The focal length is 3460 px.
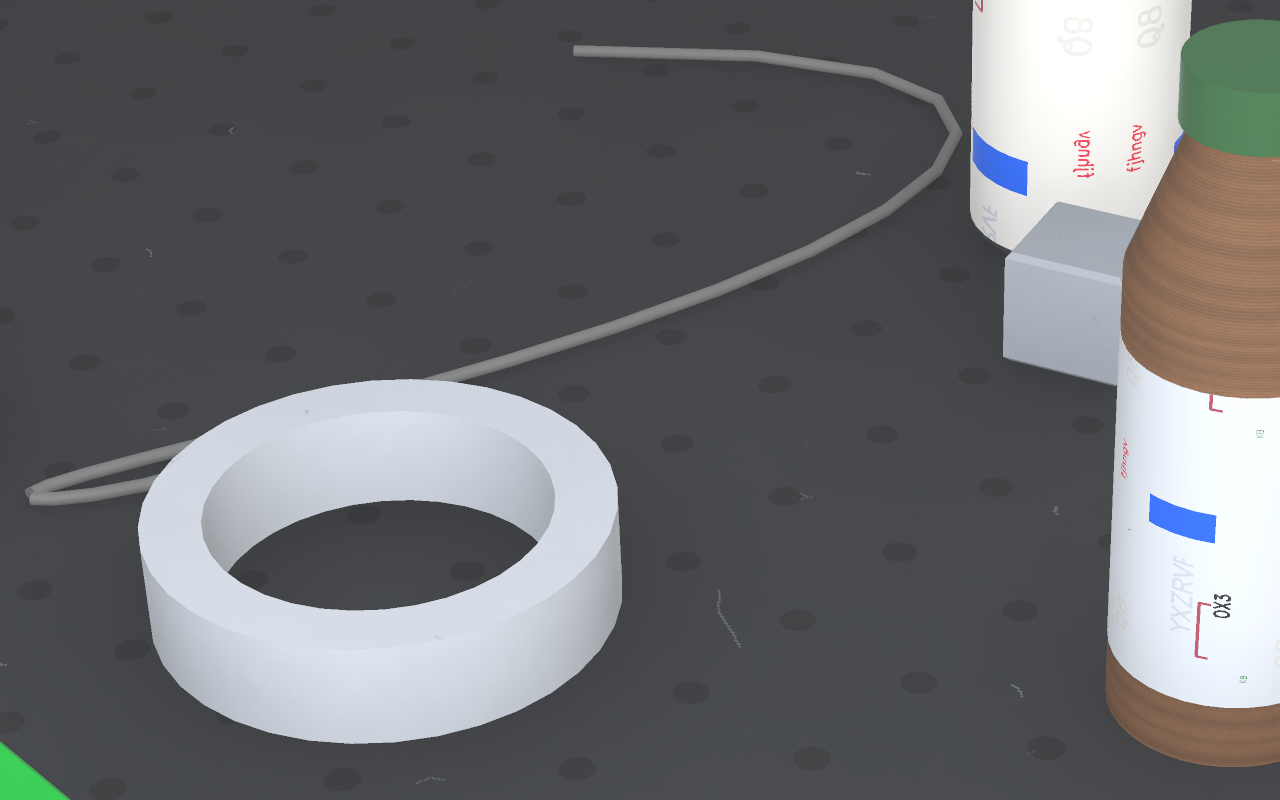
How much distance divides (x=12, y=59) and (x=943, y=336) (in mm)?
303

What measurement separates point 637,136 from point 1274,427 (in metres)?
0.314

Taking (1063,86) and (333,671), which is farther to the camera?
(1063,86)

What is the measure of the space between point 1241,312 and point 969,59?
1.091 ft

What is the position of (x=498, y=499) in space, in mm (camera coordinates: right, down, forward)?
(-32, 22, 778)

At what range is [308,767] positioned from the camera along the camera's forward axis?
70.7 centimetres

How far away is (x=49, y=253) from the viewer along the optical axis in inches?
35.05

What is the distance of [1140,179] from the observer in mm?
848

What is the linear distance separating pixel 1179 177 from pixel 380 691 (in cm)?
19.3

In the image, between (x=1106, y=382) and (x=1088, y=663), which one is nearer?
(x=1088, y=663)

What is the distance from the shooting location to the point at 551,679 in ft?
2.372

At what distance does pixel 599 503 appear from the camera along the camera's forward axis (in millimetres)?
741

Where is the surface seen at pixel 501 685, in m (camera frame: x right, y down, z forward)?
(-0.029, 0.059, 0.714)

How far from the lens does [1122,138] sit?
839 mm

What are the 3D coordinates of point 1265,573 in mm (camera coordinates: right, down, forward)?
(121, 34, 670)

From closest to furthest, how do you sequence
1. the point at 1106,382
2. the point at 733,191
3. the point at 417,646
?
1. the point at 417,646
2. the point at 1106,382
3. the point at 733,191

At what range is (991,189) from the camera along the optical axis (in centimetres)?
86.0

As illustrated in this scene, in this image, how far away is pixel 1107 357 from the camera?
812 mm

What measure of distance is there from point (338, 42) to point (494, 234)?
0.124 metres

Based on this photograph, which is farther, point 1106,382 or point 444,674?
point 1106,382

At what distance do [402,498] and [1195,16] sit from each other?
31.4 cm

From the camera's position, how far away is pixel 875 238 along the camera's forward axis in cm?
88.0

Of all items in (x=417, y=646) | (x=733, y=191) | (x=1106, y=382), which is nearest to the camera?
(x=417, y=646)
